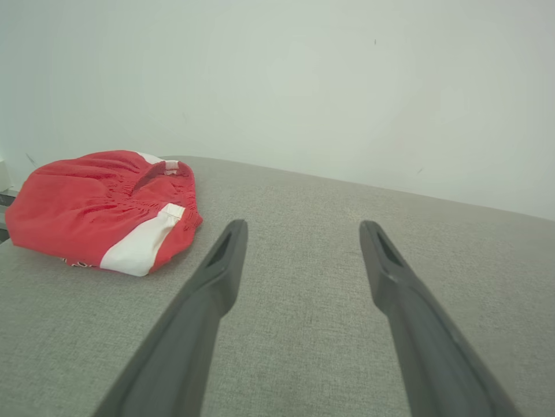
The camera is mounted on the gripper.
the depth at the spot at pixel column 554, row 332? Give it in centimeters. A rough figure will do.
Close to 23 centimeters.
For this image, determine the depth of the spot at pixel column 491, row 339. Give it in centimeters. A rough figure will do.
22 centimeters, roughly.
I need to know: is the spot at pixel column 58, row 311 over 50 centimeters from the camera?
No
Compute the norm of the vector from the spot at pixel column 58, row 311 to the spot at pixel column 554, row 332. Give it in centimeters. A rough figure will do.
Around 43 centimeters, point to point.
